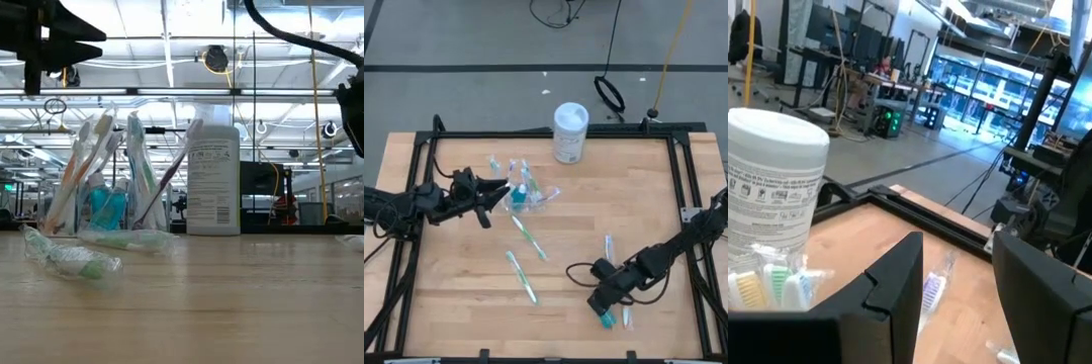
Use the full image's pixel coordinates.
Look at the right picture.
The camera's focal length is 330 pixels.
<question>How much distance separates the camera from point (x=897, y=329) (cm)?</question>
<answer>Roughly 6.4 centimeters.</answer>
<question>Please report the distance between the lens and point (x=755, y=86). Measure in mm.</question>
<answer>Roughly 5042 millimeters.</answer>
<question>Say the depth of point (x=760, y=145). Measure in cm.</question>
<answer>Roughly 31.4 centimeters.</answer>
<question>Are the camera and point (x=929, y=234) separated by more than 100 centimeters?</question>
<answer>Nope.</answer>
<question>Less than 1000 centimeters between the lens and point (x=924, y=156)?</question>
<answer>Yep.</answer>
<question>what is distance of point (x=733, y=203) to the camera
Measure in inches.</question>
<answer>Roughly 13.1 inches.</answer>
